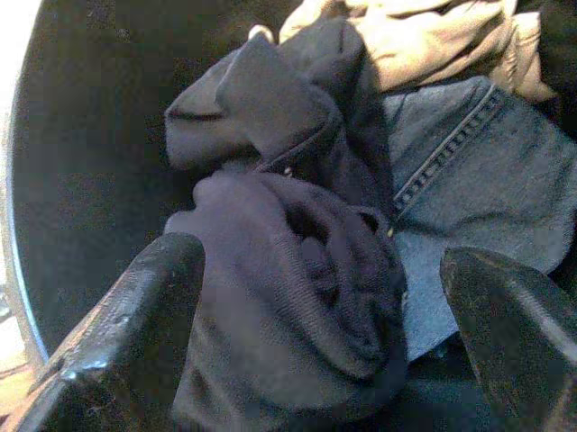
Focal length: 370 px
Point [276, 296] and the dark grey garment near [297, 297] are 0.8 cm apart.
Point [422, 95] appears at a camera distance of 23.9 cm.
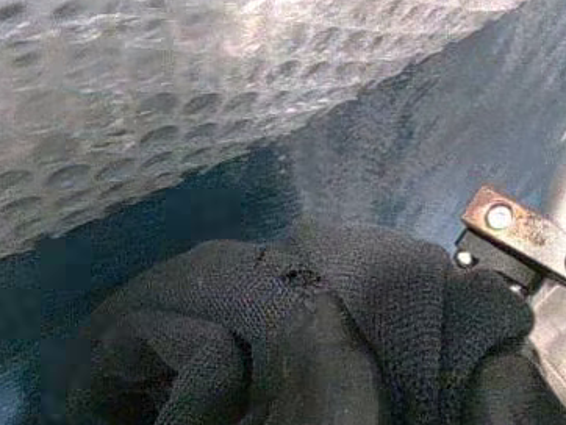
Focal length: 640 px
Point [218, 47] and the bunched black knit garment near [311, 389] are 6.2 cm apart.
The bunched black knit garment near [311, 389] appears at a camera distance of 6.7 cm.
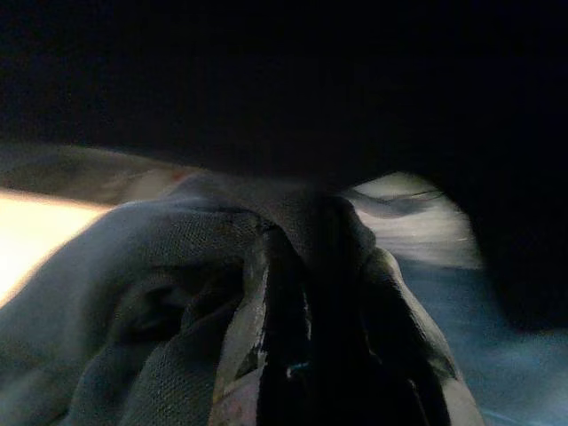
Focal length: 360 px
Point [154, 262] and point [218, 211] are 2.6 cm apart.
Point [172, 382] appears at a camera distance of 8.1 cm.
